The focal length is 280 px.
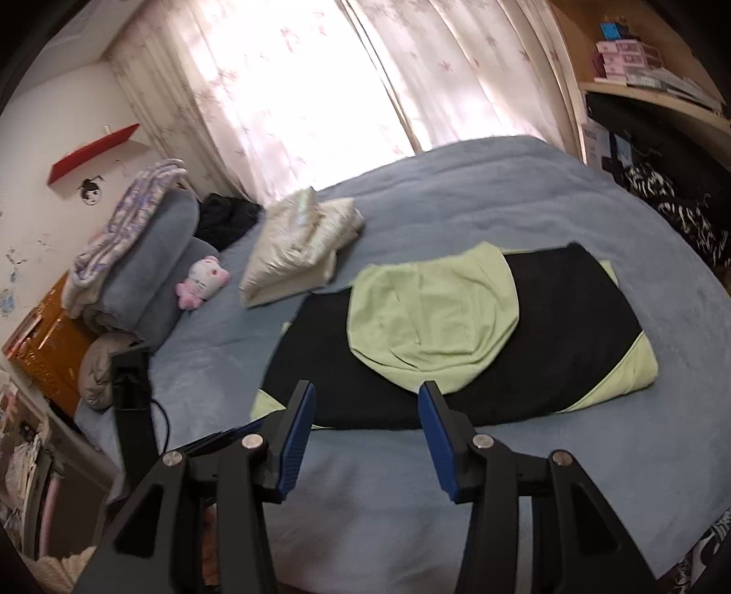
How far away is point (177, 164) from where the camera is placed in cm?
81.7

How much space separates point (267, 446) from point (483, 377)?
0.28m

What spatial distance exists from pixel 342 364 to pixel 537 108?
1287 millimetres

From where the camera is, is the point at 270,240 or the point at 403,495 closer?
the point at 403,495

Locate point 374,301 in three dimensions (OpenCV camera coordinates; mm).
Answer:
(13, -22, 465)

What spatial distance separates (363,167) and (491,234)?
102.7cm

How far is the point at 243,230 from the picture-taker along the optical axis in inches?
51.88

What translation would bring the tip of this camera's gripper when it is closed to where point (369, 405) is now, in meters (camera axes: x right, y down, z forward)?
(0.002, 0.075, 0.202)

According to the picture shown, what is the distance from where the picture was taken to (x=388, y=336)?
39.8 cm

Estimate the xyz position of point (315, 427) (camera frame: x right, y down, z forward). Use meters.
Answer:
(-0.067, 0.147, 0.340)

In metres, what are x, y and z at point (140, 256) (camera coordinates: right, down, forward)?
(-0.777, -0.199, 0.707)

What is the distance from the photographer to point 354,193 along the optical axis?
104.0 centimetres

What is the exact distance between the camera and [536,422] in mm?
234

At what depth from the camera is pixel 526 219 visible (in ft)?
1.62

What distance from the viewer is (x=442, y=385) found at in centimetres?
29.9

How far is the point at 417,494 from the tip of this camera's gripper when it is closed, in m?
0.18

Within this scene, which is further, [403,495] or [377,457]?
[377,457]

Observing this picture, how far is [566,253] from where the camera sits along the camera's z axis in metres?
0.36

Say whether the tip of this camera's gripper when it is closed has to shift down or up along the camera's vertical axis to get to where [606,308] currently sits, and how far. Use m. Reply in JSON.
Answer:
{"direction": "up", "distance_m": 0.045}

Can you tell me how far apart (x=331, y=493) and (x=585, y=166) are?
0.98m

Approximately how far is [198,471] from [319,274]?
55.5cm

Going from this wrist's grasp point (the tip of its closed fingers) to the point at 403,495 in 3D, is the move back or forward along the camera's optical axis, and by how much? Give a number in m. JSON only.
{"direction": "forward", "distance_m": 0.107}

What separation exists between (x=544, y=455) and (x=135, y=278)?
1.10 m

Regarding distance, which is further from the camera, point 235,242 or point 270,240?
point 235,242

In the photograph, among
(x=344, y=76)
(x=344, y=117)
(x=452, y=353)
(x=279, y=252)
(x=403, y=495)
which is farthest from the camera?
(x=344, y=117)

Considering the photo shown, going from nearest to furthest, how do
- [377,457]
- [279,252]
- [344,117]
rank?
[377,457]
[279,252]
[344,117]

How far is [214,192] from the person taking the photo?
1430 millimetres
